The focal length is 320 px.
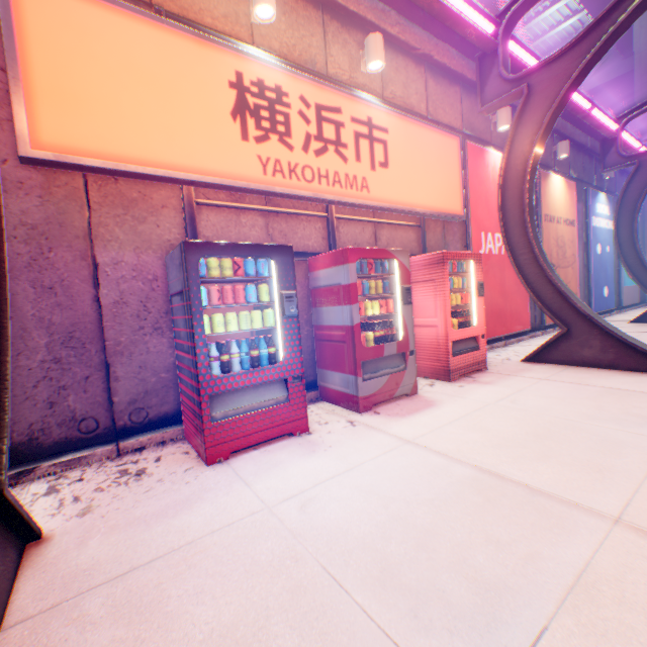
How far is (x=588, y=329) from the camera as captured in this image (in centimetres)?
522

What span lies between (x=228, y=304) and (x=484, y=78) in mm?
6657

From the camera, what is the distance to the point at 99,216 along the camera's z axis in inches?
132

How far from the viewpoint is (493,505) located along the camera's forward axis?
2.09 meters

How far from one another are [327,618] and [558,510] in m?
1.56

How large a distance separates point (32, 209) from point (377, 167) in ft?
14.6

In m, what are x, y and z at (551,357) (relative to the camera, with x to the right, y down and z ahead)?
(4.01, 0.60, 5.70)

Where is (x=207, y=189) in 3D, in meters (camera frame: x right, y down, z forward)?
(-1.42, -1.64, 3.97)

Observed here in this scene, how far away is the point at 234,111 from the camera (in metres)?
3.86

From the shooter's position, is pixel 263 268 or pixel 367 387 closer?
pixel 263 268

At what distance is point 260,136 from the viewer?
4.05m

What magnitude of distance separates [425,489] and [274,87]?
4813 millimetres

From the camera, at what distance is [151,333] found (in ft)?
11.9

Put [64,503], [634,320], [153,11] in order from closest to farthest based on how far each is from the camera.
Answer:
[64,503], [153,11], [634,320]

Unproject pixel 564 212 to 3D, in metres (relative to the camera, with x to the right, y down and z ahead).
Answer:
(7.42, -3.41, 9.95)

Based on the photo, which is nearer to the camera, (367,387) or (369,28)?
(367,387)

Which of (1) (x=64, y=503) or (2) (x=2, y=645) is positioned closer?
(2) (x=2, y=645)

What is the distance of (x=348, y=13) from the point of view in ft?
16.6

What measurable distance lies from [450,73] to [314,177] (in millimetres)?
4627

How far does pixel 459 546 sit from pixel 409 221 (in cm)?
542

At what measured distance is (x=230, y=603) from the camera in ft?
5.09

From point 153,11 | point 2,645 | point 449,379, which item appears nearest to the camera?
point 2,645

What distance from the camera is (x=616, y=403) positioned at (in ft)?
12.0
